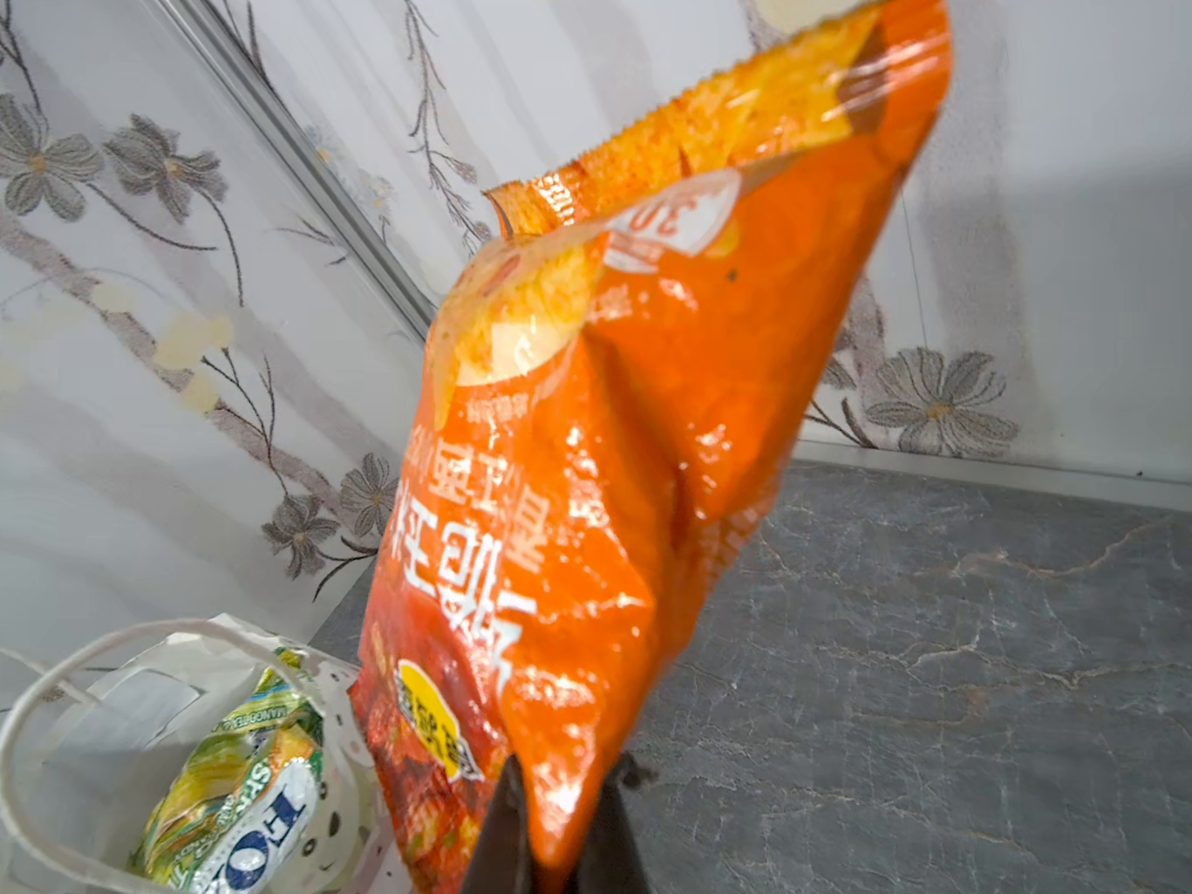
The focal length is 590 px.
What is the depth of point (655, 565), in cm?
6.8
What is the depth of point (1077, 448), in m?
0.404
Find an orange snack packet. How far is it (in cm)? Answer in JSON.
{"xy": [633, 336], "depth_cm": 7.3}
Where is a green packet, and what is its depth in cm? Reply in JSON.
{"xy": [214, 849], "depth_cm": 27.0}
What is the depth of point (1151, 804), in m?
0.281
